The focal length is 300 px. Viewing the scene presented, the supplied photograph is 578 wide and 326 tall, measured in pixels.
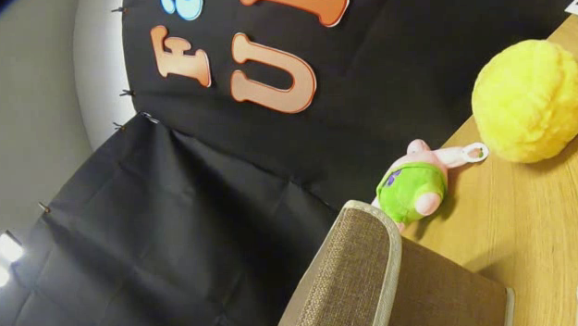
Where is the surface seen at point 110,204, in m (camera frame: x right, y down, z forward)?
(-0.729, 0.135, 1.074)

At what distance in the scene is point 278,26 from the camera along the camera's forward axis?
0.764 meters

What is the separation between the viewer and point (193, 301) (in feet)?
2.808

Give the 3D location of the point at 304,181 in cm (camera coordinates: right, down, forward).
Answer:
(6.1, 8.5, 120.0)

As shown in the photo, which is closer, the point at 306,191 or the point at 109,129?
the point at 306,191

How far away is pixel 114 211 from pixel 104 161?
1.055 ft

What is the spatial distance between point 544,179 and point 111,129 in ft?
7.280

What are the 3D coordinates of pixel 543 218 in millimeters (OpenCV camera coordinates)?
(239, 45, 211)

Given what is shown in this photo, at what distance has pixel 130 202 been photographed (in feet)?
3.591

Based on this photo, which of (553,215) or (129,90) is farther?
(129,90)

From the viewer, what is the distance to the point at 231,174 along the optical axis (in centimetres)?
122.9

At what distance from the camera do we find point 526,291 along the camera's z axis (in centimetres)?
17.7

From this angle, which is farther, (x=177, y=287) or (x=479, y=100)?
(x=177, y=287)

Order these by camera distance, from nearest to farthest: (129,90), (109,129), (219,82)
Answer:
(219,82) → (129,90) → (109,129)

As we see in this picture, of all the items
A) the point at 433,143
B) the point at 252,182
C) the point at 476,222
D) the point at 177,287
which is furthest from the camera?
the point at 252,182

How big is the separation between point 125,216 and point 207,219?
1.120ft

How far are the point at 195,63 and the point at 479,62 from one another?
89.9 cm

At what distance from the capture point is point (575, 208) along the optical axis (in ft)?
0.564

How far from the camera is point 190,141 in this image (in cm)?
134.5

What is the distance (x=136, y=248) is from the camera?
37.76 inches

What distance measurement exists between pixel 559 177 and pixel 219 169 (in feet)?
3.843

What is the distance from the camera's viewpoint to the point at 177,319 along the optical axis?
0.800 metres

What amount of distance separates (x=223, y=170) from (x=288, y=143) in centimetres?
32.4
